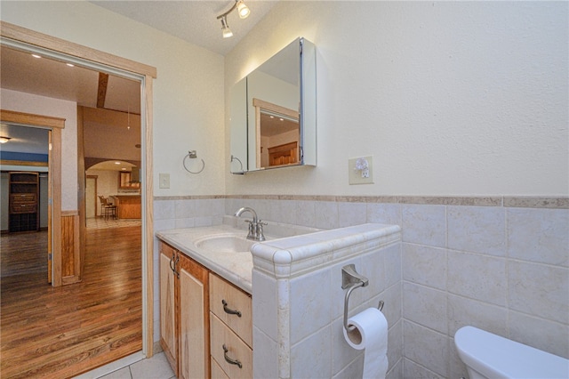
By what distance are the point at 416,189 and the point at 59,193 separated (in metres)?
4.00

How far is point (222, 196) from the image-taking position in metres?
2.15

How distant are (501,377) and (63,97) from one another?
4.46 meters

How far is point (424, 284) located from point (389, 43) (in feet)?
3.37

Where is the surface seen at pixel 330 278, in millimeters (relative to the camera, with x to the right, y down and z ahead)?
(136, 265, 702)

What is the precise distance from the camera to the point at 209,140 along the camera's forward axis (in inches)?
82.0

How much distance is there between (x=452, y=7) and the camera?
2.83 ft

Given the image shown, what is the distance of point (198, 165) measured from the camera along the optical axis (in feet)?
6.63

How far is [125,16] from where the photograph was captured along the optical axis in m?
1.67

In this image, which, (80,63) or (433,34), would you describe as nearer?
(433,34)

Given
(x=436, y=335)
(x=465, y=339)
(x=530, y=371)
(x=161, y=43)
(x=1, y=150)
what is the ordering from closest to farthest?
1. (x=530, y=371)
2. (x=465, y=339)
3. (x=436, y=335)
4. (x=161, y=43)
5. (x=1, y=150)

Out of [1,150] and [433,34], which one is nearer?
[433,34]

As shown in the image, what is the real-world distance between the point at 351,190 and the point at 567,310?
0.77 meters

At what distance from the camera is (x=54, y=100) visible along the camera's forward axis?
3.04 metres

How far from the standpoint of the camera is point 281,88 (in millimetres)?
1502

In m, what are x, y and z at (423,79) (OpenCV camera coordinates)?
(0.55, -0.43, 0.94)

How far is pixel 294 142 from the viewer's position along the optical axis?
4.53 feet

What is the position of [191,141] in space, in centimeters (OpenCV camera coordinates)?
(-78, -40, 198)

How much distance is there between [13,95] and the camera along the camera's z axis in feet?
9.23

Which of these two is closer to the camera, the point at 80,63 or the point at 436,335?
the point at 436,335

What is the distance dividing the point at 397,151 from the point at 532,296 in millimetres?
624

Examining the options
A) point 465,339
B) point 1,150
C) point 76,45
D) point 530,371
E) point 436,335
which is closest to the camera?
point 530,371

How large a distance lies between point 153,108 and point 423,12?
68.8 inches
